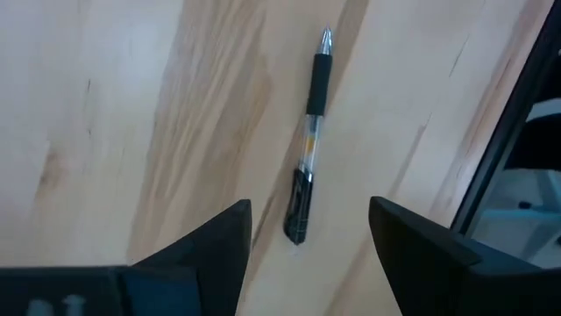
Estimate the distance between the camera and the point at column 89, row 112.
(A) 105 mm
(B) 168 mm
B
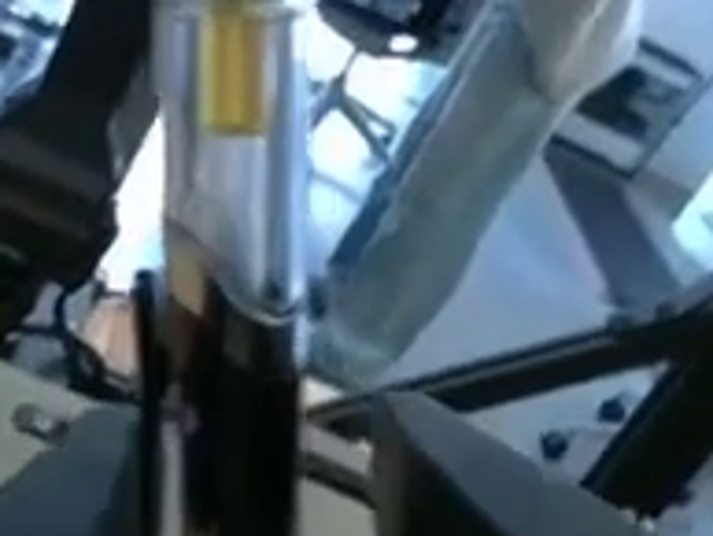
Estimate the distance between the camera and the point at column 578, row 231.
(A) 4435 mm
(B) 2475 mm
A
